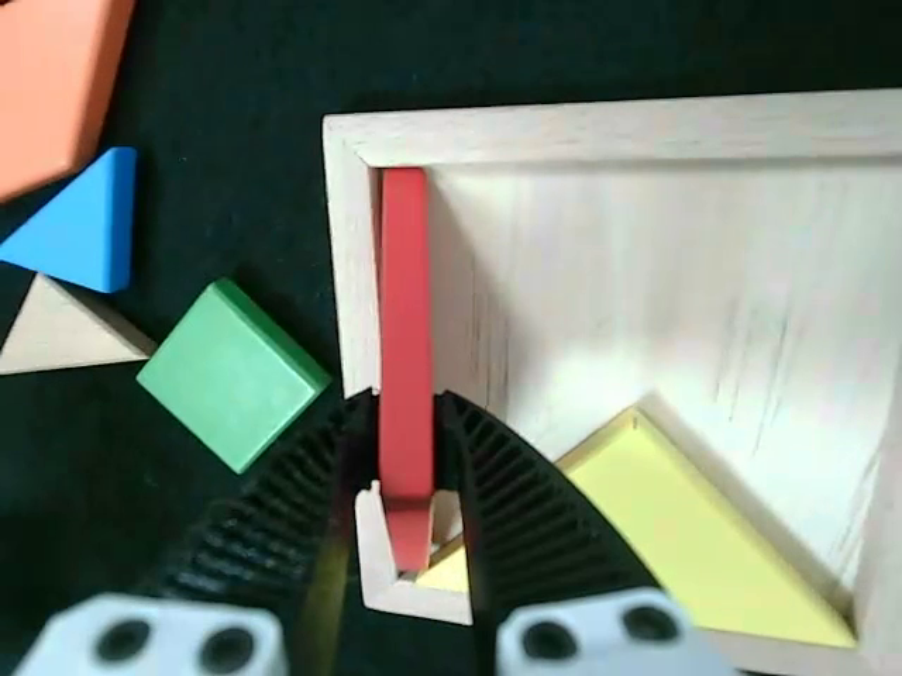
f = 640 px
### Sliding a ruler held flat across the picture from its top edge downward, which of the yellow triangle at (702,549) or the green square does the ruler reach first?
the green square

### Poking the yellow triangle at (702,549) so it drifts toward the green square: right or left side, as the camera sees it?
right

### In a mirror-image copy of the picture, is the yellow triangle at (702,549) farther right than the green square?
no

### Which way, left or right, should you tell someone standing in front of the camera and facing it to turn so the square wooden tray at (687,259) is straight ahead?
left

